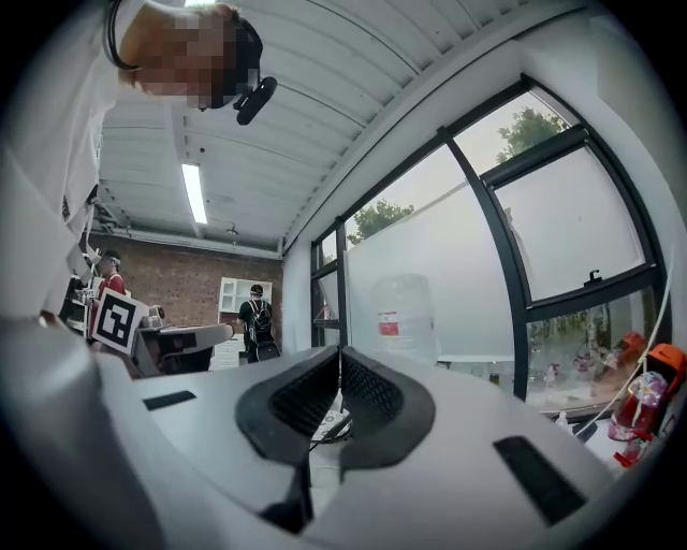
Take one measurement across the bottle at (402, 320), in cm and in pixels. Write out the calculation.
Physical size ≈ 22.7 cm
Edge pixels: (378, 323), (433, 317)
Size in pixels = sqrt((433 - 378)^2 + (323 - 317)^2) = 55 px
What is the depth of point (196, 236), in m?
2.44
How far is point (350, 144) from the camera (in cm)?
145.6
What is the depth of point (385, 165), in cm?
145.0
